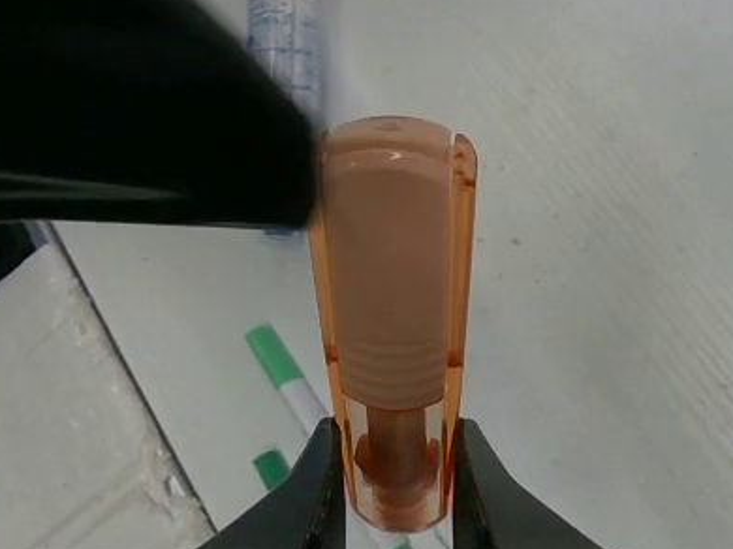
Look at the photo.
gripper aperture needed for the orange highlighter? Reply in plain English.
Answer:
The real width of the orange highlighter is roughly 2.4 cm.
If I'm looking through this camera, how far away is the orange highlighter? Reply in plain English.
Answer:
The distance from the camera to the orange highlighter is 11.0 cm.
